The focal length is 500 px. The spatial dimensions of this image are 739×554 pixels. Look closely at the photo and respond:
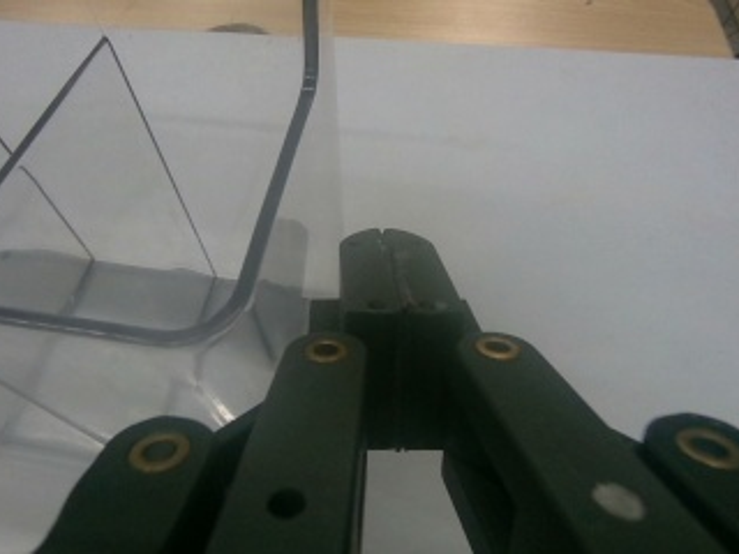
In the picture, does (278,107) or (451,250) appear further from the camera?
(278,107)

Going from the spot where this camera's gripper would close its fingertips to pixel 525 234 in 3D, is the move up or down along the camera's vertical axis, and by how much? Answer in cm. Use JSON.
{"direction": "up", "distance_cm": 2.1}

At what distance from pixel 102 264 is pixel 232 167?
0.059m

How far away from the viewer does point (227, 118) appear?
206mm

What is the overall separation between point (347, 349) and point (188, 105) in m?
0.177

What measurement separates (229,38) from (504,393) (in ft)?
0.766

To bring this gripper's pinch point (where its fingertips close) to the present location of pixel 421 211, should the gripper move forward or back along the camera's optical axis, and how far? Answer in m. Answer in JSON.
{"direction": "forward", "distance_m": 0.065}

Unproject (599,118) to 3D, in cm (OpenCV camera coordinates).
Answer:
(9.0, -6.2, 20.0)

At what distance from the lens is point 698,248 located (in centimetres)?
16.4

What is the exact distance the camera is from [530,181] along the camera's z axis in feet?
0.601

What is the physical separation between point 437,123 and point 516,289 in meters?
0.081

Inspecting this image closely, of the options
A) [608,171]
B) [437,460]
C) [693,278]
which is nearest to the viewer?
[437,460]

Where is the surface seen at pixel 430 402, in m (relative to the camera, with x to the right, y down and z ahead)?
(0.010, 0.021, 0.084)

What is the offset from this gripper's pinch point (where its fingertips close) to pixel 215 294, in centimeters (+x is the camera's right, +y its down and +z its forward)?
(-5.3, -0.1, 4.6)

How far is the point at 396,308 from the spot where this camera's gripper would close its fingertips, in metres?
0.030

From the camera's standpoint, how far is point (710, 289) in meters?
0.157

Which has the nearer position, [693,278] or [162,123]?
[693,278]

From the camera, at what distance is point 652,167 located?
18.4 cm

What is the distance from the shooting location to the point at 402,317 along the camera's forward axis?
8.1 centimetres

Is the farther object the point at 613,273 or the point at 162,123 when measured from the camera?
the point at 162,123

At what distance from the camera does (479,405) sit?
6.7 centimetres

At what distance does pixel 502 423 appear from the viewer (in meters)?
0.061

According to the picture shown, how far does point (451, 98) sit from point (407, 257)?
0.440 ft

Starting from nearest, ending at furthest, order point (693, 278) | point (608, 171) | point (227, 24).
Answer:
point (693, 278) < point (608, 171) < point (227, 24)

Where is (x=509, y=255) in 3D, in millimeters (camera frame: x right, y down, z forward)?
(45, -7, 166)

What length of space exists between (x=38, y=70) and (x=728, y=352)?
293 millimetres

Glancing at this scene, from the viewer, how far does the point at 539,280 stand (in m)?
0.160
